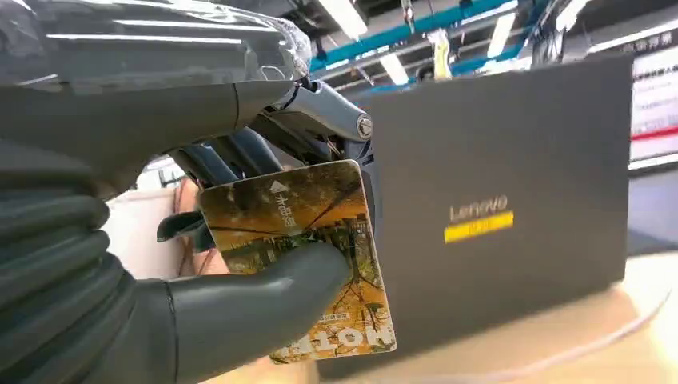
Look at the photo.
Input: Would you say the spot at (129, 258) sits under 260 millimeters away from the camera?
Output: No
